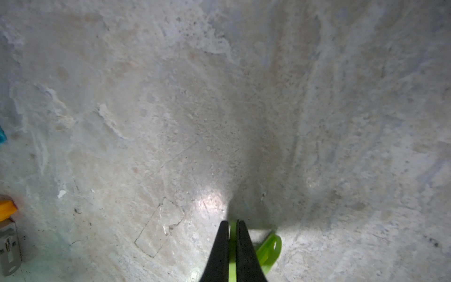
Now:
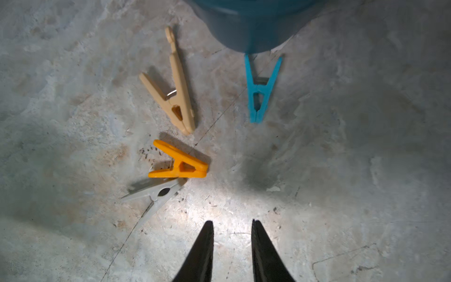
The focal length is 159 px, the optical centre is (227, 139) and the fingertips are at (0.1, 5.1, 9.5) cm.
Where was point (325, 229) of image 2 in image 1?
[119, 206]
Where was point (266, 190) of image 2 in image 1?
[58, 198]
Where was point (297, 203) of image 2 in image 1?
[84, 196]
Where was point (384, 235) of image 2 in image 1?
[166, 183]
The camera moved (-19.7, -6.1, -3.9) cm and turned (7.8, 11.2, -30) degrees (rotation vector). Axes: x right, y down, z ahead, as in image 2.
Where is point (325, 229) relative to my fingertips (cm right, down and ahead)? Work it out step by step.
Same point in image 1: (119, 206)
Lens distortion: small
Without the rotation = (119, 206) rotated by (-7.8, -11.2, 30) degrees = (27, 158)
Shift in x = 27 - 325 = -298 px
Pixels from centre = 27 - 227 = -200 px
Depth = (focal length * move right - pixels from centre * move ahead) / shift = (159 * (-19.7) - (-200) * (-3.9)) / (-298) = (-3132.3 - 780) / (-298) = -3912.3 / (-298) = 13.1 cm
Right of the camera ≈ 8.1 cm
Down from the camera ≈ 6.9 cm
From the fingertips = (right, down, depth) - fingertips = (8.1, 6.9, 13.1) - (0.1, 5.1, 9.5) = (8.0, 1.8, 3.6) cm
Between the fingers? no
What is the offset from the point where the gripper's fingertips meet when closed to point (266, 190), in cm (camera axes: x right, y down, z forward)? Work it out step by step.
Same point in image 1: (58, 198)
Lens distortion: small
Without the rotation = (58, 198) rotated by (-7.8, -11.2, 30) degrees = (-50, 109)
Shift in x = -50 - 266 = -316 px
Pixels from centre = -50 - 227 = -277 px
Depth = (focal length * move right - pixels from centre * move ahead) / shift = (159 * (-19.7) - (-277) * (-3.9)) / (-316) = (-3132.3 - 1080.3) / (-316) = -4212.6 / (-316) = 13.3 cm
Right of the camera ≈ 3.3 cm
Down from the camera ≈ 4.0 cm
From the fingertips = (right, down, depth) - fingertips = (3.3, 4.0, 13.3) - (0.1, 5.1, 9.5) = (3.2, -1.1, 3.8) cm
Between the fingers? no
